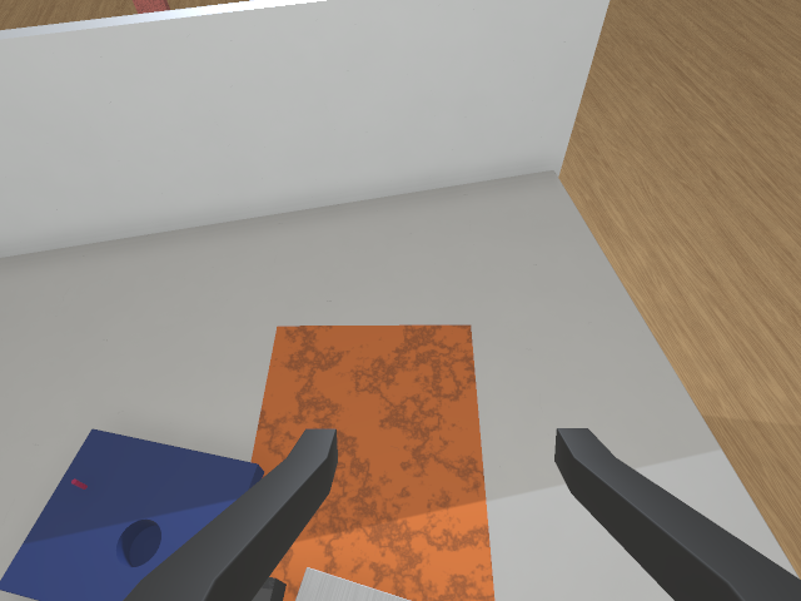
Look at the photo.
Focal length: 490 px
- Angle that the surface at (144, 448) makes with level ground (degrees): 0
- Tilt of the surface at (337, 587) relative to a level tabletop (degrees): 0
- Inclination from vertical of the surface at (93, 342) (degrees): 90
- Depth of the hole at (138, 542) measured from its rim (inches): 0.9
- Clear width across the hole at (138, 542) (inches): 1.5
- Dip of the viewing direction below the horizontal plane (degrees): 54
